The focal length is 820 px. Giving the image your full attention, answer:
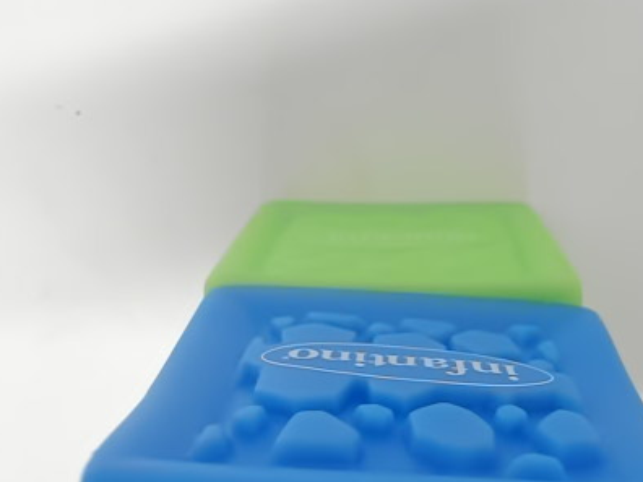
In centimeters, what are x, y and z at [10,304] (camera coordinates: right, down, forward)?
(-6.5, 1.4, 18.1)

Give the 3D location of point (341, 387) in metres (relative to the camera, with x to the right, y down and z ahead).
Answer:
(0.002, 0.015, 0.083)

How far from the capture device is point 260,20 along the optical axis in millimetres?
161

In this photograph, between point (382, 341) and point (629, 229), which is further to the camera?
point (629, 229)

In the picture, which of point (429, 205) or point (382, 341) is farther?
point (429, 205)

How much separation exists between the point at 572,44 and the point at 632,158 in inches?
1.00

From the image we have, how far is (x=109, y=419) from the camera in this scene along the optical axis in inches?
7.29

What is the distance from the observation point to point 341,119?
6.46 inches

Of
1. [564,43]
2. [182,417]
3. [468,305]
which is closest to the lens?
[182,417]

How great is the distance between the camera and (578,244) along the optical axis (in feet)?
0.542

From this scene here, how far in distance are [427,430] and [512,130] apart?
0.099m

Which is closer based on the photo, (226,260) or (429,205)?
(226,260)

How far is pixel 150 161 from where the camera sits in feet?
0.558

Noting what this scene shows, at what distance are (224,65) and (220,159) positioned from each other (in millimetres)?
18

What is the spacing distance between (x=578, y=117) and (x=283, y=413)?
0.340 feet

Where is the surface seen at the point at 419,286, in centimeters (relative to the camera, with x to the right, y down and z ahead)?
(1.4, 0.7, 11.8)

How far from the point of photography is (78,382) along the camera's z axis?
184 millimetres

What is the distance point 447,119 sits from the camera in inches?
6.37

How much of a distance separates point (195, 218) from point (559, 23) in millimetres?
81

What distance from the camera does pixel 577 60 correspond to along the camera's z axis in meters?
0.157

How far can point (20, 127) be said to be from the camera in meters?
0.171

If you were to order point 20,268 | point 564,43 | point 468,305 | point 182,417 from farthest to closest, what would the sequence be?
point 20,268 → point 564,43 → point 468,305 → point 182,417

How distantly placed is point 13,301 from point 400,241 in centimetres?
8.8
